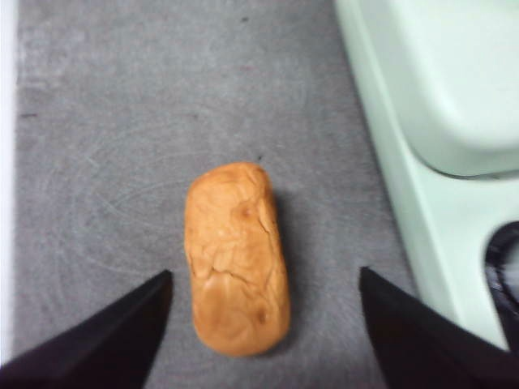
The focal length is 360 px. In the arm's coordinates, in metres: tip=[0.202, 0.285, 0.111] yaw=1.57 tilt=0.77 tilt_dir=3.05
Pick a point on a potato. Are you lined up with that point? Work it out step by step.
Potato: pixel (237, 255)
Spot straight below the gripper: (259, 296)
Error right in the image ≈ -0.011 m
Error up in the image ≈ 0.017 m
Image right, in the arm's axes = (cos(yaw), sin(yaw)) = (cos(1.57), sin(1.57)) = (0.001, 1.000)
Image up, in the arm's axes = (-sin(yaw), cos(yaw)) = (-1.000, 0.001)
Move = error right · image right + error up · image up = -0.011 · (0.001, 1.000) + 0.017 · (-1.000, 0.001) = (-0.017, -0.011) m
Goal = tip + move = (0.202, 0.285) + (-0.017, -0.011) = (0.185, 0.274) m
Length of the move = √((-0.017)² + (-0.011)²) = 0.02025 m
Lined up (within 0.02 m)? 0.02025 ≥ 0.02, so no
